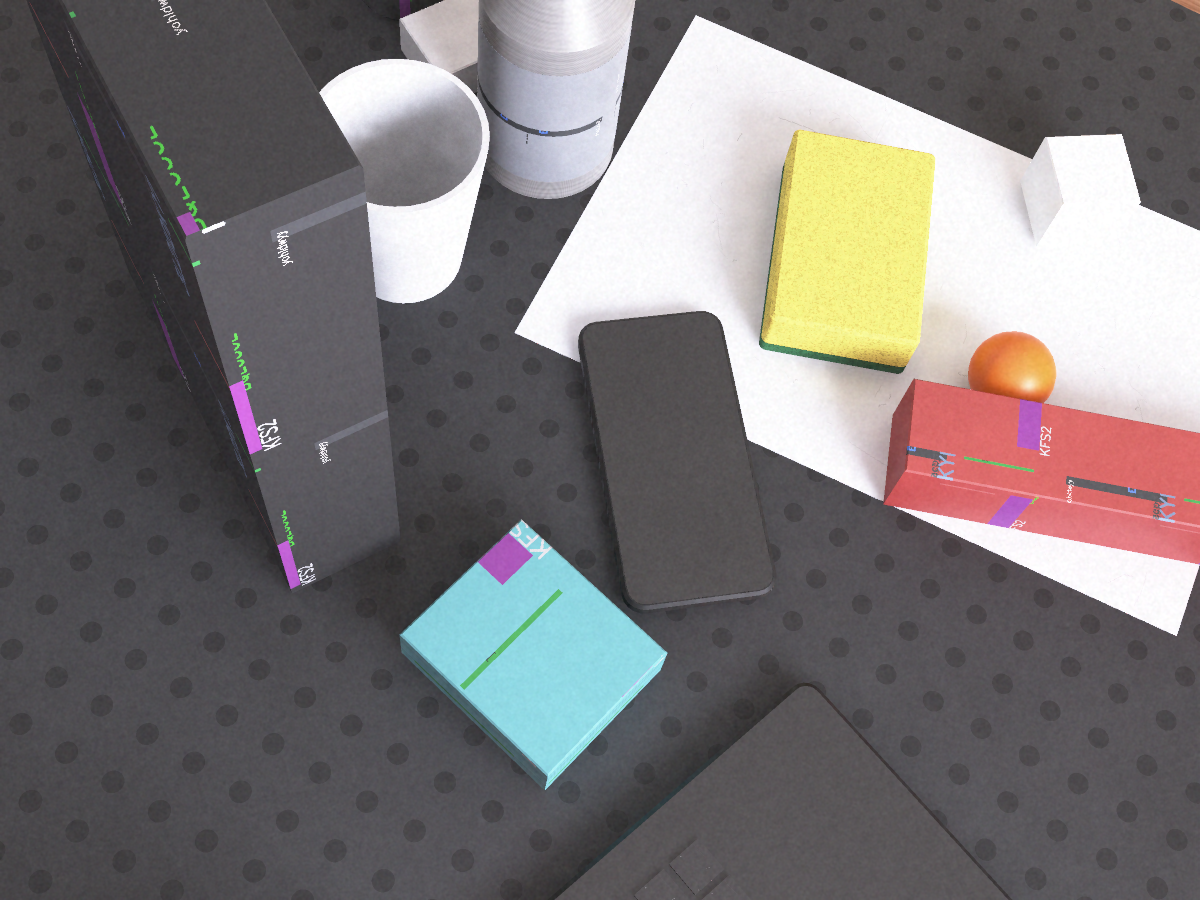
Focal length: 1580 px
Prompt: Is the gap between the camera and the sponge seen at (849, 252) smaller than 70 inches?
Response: yes

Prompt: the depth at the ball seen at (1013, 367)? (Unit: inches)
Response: 28.2

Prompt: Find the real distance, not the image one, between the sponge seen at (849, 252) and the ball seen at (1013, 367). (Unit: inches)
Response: 3.7

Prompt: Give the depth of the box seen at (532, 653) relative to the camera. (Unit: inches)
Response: 25.8

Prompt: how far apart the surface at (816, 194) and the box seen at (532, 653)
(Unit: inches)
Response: 10.4

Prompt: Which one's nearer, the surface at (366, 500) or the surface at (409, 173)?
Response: surface at (366, 500)

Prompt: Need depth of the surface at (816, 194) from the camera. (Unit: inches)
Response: 29.6

